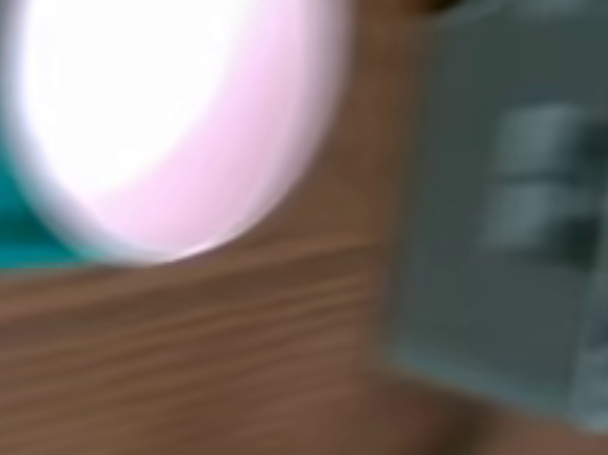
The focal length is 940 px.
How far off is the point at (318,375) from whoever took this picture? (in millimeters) 425 millimeters
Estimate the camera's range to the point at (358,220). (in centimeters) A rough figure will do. 42 centimeters
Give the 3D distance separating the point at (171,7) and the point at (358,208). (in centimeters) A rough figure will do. 14 centimeters
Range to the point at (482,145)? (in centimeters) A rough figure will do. 42 centimeters
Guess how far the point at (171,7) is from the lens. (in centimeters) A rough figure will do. 31 centimeters
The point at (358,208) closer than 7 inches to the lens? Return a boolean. False
